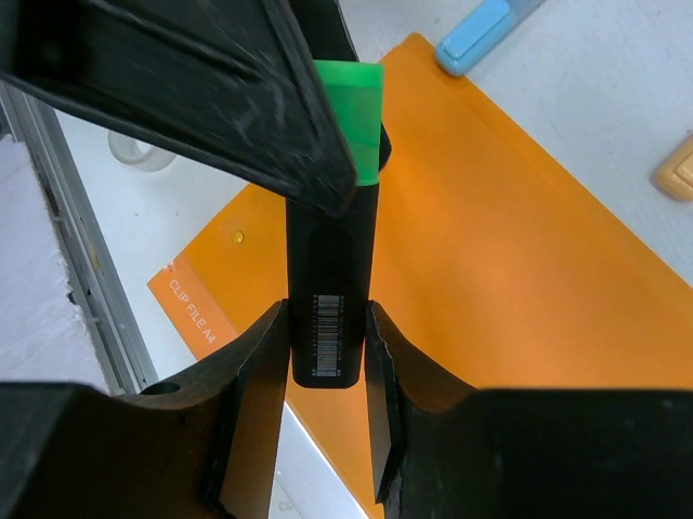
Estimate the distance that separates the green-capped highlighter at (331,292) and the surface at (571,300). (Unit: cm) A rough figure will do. 16
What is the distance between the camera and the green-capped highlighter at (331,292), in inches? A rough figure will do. 5
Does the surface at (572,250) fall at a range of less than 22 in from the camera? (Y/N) Y
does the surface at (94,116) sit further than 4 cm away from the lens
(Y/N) Y
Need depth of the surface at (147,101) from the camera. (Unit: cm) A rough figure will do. 10
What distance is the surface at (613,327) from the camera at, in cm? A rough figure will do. 22
